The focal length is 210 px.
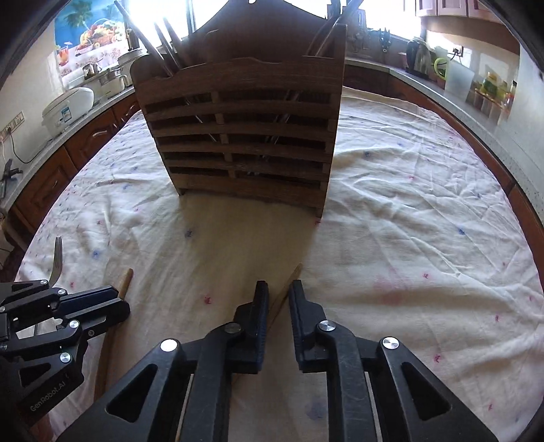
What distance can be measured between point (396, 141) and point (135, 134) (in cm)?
47.0

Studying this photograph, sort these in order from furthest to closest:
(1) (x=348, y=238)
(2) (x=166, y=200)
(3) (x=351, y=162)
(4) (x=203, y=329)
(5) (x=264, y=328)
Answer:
(3) (x=351, y=162)
(2) (x=166, y=200)
(1) (x=348, y=238)
(4) (x=203, y=329)
(5) (x=264, y=328)

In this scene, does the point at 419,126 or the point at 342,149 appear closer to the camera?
the point at 342,149

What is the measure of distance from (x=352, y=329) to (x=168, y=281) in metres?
0.127

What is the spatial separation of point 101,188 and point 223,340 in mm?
289

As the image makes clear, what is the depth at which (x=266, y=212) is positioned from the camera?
6.60 inches

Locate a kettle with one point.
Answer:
(422,61)

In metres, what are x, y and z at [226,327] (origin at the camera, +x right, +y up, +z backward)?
(-0.021, -0.039, -0.078)

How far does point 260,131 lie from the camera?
11.9cm

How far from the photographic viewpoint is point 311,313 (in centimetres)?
9.1

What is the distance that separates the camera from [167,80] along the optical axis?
96 millimetres

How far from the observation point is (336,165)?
0.204m

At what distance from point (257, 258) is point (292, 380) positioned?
0.272 ft

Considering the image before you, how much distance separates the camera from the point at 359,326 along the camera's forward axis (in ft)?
0.362

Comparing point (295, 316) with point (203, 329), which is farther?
point (203, 329)

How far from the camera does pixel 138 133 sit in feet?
1.064

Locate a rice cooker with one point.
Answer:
(68, 109)

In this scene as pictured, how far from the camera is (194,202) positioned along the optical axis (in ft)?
0.589

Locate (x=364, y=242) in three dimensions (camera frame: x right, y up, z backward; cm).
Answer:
(6.6, -0.7, -14.6)
